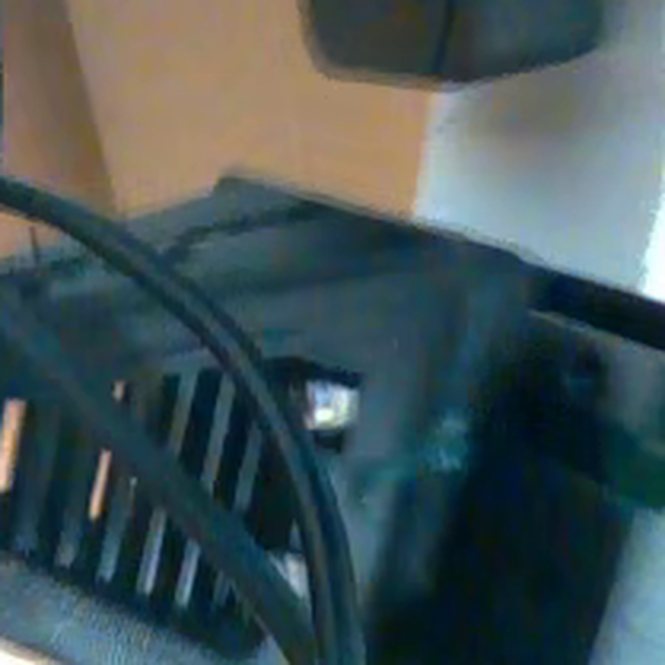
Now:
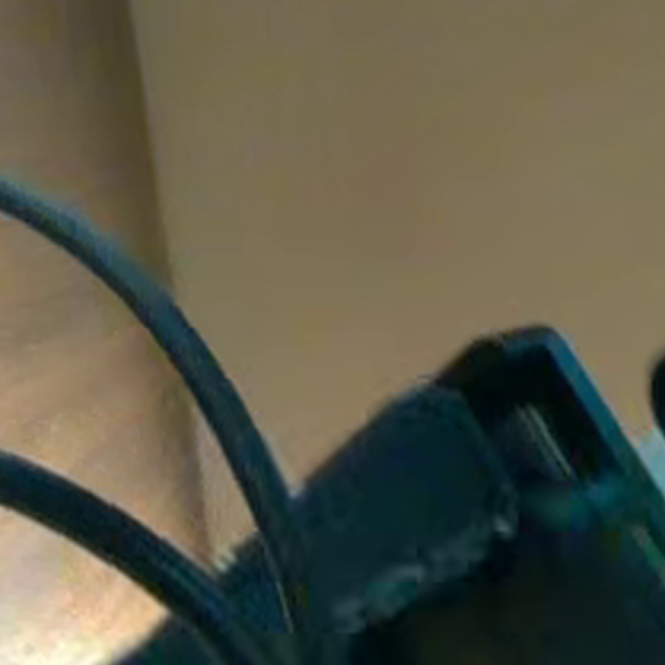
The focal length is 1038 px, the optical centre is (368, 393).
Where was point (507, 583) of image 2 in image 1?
moved
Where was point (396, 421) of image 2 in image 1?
moved
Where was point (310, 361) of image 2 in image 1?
hidden
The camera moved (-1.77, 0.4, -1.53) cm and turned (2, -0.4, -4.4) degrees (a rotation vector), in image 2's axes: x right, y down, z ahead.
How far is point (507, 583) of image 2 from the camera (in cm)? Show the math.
In image 1: it moved, so can't triangulate
Estimated depth ≈ 13.4 cm
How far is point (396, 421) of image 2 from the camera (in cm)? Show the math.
In image 1: it moved, so can't triangulate
Estimated depth ≈ 12.9 cm
